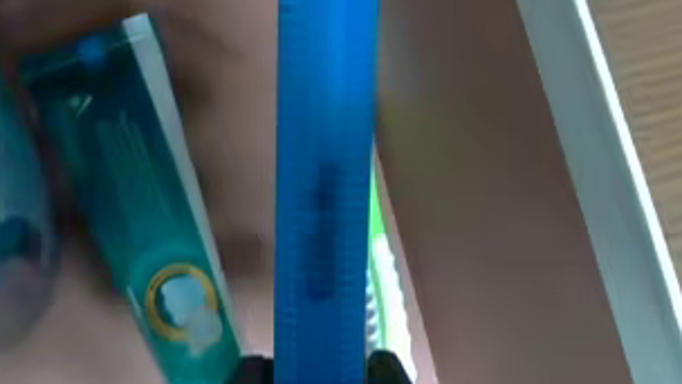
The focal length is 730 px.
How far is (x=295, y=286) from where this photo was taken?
0.074 meters

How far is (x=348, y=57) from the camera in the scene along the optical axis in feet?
0.231

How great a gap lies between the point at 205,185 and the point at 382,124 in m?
0.046

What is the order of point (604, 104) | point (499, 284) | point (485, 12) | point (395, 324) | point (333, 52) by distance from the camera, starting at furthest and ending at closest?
point (395, 324) > point (499, 284) > point (485, 12) > point (604, 104) > point (333, 52)

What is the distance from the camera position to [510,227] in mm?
137

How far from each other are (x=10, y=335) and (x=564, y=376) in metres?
0.115

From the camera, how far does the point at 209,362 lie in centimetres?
14.9

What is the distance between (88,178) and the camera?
0.520 feet

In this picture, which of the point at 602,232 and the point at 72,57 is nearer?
the point at 602,232

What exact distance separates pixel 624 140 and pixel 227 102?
102 mm

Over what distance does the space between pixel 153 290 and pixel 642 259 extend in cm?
9.4

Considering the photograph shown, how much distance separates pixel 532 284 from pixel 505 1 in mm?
51

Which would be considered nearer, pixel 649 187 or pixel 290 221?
pixel 290 221

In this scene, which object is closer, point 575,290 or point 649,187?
point 575,290

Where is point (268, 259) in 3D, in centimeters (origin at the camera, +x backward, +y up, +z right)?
(-17.6, -1.6, -1.8)

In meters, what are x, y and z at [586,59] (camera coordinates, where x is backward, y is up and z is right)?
(-0.105, 0.019, 0.035)

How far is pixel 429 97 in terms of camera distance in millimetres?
155

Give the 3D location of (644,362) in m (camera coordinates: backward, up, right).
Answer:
(-0.111, -0.025, 0.044)

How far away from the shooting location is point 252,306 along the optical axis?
174 mm

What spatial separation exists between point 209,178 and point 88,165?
0.029 metres

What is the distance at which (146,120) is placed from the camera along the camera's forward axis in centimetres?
16.0

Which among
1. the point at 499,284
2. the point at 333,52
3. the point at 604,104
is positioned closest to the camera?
the point at 333,52

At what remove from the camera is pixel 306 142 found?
0.071 m
